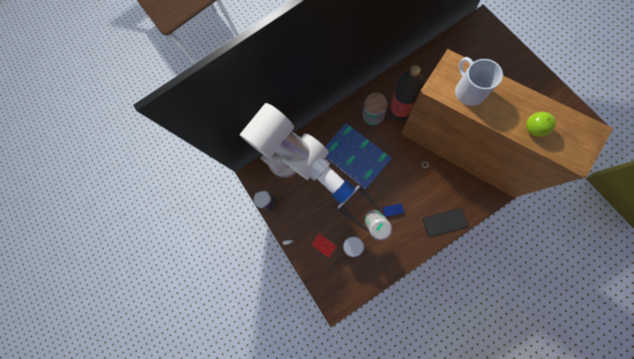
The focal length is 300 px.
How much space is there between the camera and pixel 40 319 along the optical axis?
2.019m

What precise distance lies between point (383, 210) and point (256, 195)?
49.3 cm

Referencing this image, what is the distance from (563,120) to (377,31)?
24.89 inches

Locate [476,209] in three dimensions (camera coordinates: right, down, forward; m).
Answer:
(0.609, 0.113, 1.150)

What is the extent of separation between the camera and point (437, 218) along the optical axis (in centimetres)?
115.0

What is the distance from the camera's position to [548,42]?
2.038m

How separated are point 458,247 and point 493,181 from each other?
2.733 ft

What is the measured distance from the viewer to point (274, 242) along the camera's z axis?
195.7 centimetres

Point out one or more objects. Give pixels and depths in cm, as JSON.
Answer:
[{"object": "card", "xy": [324, 245], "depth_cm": 118.2}, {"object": "bottle", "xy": [406, 93], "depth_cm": 103.5}, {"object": "jar", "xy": [377, 225], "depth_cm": 89.2}, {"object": "mug", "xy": [480, 77], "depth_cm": 86.8}]

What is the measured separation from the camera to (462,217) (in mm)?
1141

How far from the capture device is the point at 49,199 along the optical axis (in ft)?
7.221

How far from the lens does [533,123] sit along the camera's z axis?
798 millimetres

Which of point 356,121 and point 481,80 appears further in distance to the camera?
point 356,121

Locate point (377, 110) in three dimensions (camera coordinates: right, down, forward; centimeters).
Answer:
(22.8, -26.2, 114.2)

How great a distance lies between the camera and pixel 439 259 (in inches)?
71.94

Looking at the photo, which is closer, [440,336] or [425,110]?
[425,110]

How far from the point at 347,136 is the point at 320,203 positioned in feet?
0.970

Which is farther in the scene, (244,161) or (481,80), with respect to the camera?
(244,161)
